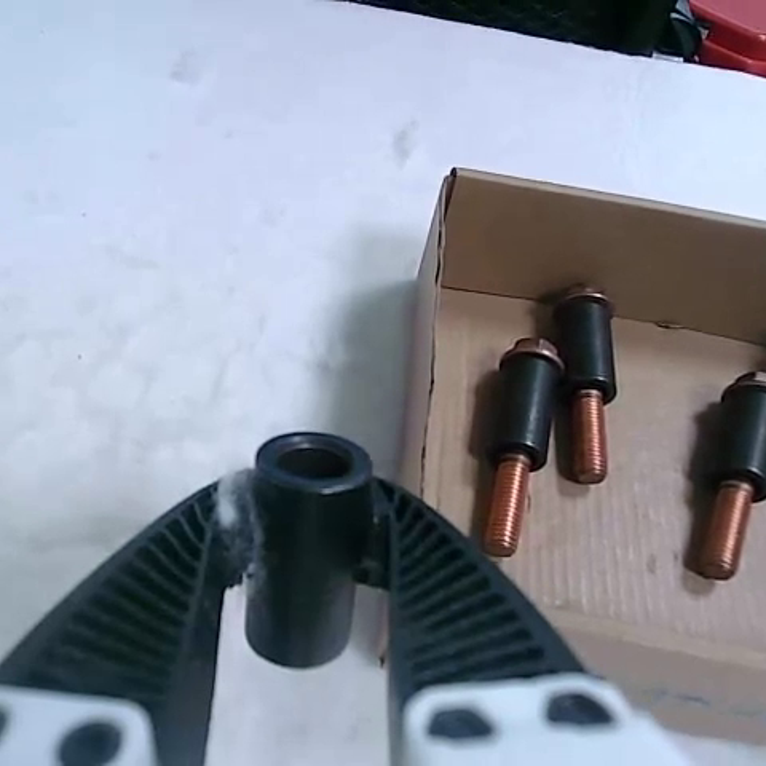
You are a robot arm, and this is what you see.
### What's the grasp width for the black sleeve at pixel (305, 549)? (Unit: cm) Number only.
2.0

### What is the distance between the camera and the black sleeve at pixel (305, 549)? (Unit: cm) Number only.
11.8

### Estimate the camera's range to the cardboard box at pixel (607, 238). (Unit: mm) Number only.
239

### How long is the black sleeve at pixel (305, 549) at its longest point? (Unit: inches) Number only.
1.6

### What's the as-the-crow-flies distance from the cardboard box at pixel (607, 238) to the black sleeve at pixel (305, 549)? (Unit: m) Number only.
0.171

